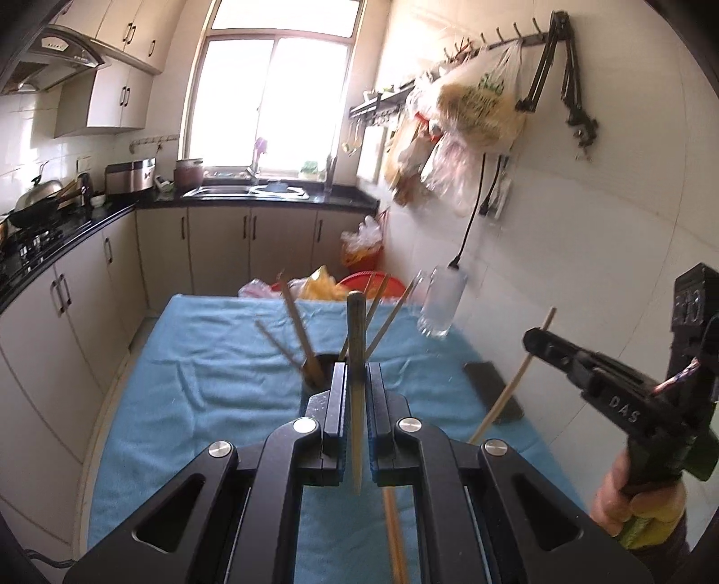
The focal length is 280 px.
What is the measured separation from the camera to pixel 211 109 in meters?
1.45

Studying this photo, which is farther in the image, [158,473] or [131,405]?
[131,405]

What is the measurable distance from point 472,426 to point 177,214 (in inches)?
62.36

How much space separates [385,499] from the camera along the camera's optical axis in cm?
27.6

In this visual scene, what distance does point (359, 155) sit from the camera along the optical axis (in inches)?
68.79

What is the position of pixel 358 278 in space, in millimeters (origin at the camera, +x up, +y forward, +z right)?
(84, 1121, 3)

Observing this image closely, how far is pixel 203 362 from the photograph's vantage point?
416mm

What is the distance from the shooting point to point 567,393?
0.44 meters

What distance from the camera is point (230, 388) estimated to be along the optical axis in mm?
386

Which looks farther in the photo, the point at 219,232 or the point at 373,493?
the point at 219,232

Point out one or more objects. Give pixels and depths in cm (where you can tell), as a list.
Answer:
- black phone [492,389]: 48.0 cm
- dark utensil cup [326,367]: 35.7 cm
- blue cloth [202,382]: 37.9 cm
- glass mug [443,306]

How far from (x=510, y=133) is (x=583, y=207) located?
10.07 inches

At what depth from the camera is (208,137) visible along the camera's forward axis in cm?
155.6

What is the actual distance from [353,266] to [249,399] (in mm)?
1114

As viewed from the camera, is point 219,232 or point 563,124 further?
point 219,232

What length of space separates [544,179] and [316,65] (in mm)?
1881

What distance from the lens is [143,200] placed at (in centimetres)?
116.2

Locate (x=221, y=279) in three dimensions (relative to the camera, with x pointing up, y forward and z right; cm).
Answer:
(12.0, 149.4, -80.3)
